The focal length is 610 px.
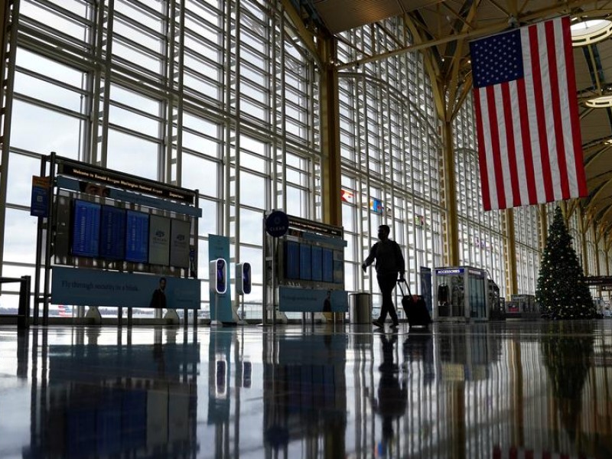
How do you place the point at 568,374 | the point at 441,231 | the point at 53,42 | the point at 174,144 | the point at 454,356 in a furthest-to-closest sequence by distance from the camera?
1. the point at 441,231
2. the point at 174,144
3. the point at 53,42
4. the point at 454,356
5. the point at 568,374

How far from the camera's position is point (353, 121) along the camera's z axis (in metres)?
27.2

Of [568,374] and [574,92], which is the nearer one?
[568,374]

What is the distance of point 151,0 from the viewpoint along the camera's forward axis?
18.0 meters

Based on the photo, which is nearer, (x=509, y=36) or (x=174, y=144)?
(x=509, y=36)

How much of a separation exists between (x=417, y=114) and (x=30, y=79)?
75.0 feet

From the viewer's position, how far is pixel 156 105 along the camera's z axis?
1779 centimetres

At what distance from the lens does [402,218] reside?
3072 cm

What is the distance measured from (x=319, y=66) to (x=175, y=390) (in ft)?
80.1

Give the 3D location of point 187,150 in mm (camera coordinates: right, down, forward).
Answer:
(-3615, -2408, 18454)

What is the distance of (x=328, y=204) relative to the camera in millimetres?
23975

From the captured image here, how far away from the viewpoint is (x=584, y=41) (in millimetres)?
29361

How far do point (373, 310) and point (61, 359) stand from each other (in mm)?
28082

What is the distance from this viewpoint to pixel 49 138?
14674mm

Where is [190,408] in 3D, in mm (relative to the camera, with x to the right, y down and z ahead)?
(-216, 336, 1142)

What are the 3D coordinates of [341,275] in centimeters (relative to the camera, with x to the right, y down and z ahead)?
(119, 155, 2028)

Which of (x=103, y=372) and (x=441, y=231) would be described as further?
(x=441, y=231)

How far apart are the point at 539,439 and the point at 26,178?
14.9 m

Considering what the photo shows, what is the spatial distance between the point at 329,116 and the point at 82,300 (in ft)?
50.5

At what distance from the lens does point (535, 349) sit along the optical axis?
3.31 meters

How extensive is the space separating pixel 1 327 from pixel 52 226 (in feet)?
6.51

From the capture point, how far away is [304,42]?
24237 mm

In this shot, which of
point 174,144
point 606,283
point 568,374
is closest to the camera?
point 568,374
